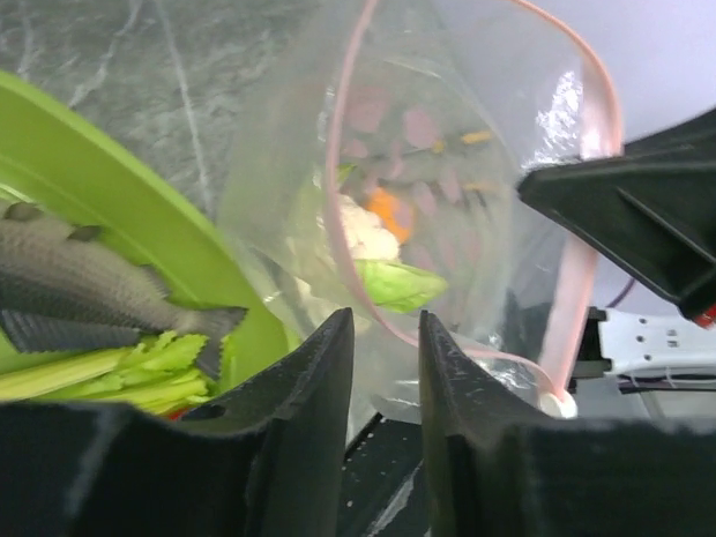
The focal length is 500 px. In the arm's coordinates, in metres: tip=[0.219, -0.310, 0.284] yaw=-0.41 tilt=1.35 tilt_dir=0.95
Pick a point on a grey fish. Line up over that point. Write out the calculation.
Grey fish: at (71, 299)
Where the gripper would land: (143, 389)
Gap right in the image ≈ -0.051 m
Gap up in the image ≈ 0.045 m
Image right, in the arm's axes = (cos(yaw), sin(yaw)) = (cos(-0.41), sin(-0.41)) = (0.917, -0.399)
Image up, in the arm's axes = (-sin(yaw), cos(yaw)) = (0.399, 0.917)
Move = gap right × image right + gap up × image up = -0.051 × (0.917, -0.399) + 0.045 × (0.399, 0.917) = (-0.029, 0.062) m
Goal = tip + move = (0.219, -0.310) + (-0.029, 0.062) = (0.190, -0.248) m
Distance to move = √((-0.029)² + 0.062²) = 0.068 m
Lined up before moving (within 0.02 m)? 0.068 ≥ 0.02, so no
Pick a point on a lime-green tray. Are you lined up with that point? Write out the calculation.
Lime-green tray: at (9, 144)
Where the gripper would land: (143, 389)
Gap right in the image ≈ -0.101 m
Gap up in the image ≈ 0.128 m
Image right, in the arm's axes = (cos(yaw), sin(yaw)) = (cos(-0.41), sin(-0.41)) = (0.917, -0.399)
Image up, in the arm's axes = (-sin(yaw), cos(yaw)) = (0.399, 0.917)
Move = gap right × image right + gap up × image up = -0.101 × (0.917, -0.399) + 0.128 × (0.399, 0.917) = (-0.042, 0.158) m
Goal = tip + move = (0.219, -0.310) + (-0.042, 0.158) = (0.177, -0.152) m
Distance to move = √((-0.042)² + 0.158²) = 0.163 m
Lined up (within 0.02 m)? 0.163 ≥ 0.02, so no
